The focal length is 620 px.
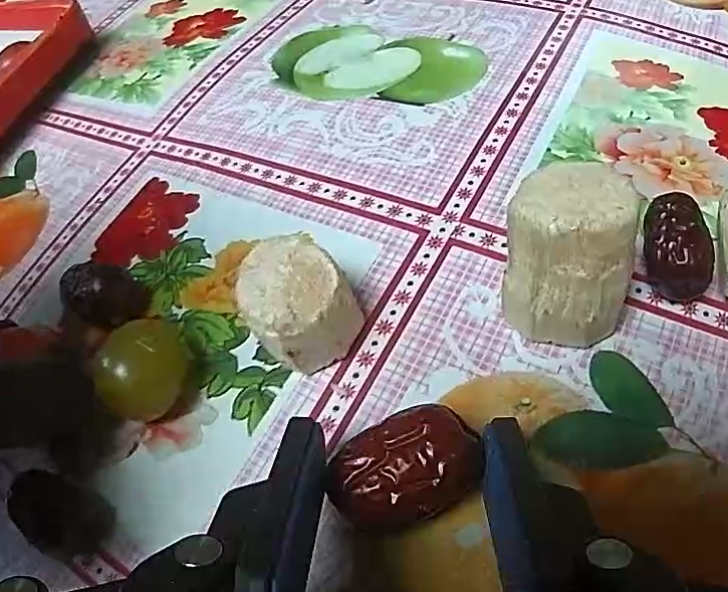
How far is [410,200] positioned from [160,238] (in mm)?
79

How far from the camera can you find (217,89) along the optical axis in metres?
0.23

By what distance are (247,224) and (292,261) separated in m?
0.05

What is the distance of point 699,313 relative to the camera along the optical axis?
0.14 m

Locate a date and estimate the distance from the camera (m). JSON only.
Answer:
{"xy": [406, 464], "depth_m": 0.112}

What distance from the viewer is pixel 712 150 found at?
0.539 feet

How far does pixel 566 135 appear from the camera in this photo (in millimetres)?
178

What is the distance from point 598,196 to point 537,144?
6.4cm

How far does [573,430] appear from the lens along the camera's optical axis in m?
0.13

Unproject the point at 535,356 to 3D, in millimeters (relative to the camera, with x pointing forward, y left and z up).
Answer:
(140, -40, -14)

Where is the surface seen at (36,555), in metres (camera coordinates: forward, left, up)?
(0.133, 0.085, -0.067)

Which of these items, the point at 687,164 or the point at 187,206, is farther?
the point at 187,206

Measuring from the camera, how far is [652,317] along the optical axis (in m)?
0.14

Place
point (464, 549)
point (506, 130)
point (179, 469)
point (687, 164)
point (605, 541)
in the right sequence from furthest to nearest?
point (506, 130) > point (687, 164) > point (179, 469) > point (464, 549) > point (605, 541)

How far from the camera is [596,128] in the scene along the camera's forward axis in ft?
0.58

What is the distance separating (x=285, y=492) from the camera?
0.312 feet

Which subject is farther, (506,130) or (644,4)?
(644,4)

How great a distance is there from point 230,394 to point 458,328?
0.192 feet
